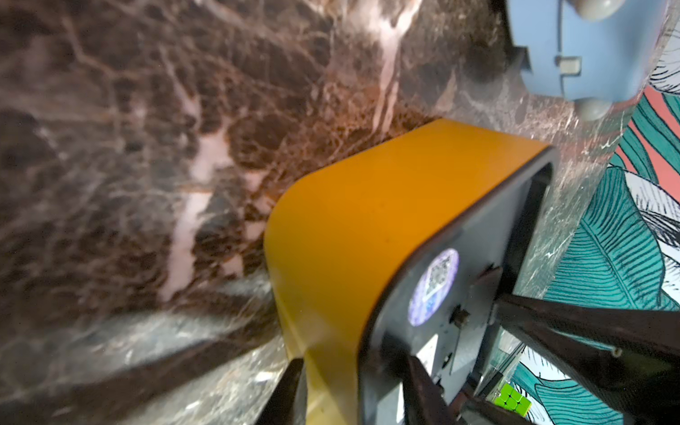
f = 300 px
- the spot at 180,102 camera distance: 0.059m
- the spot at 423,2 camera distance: 0.089m
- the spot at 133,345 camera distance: 0.073m
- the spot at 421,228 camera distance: 0.063m
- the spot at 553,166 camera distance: 0.097m
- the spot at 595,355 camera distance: 0.138m
